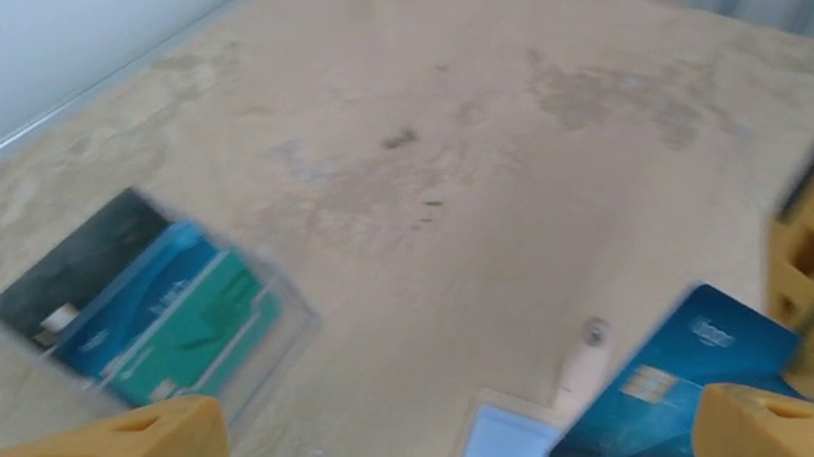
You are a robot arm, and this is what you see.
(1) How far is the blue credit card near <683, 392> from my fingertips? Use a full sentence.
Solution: The blue credit card near <683, 392> is located 6 centimetres from the end effector's fingertips.
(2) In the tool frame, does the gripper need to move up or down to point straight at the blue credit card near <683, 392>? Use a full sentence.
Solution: In the gripper frame, pointing straight at the blue credit card near <683, 392> requires the gripper to move down.
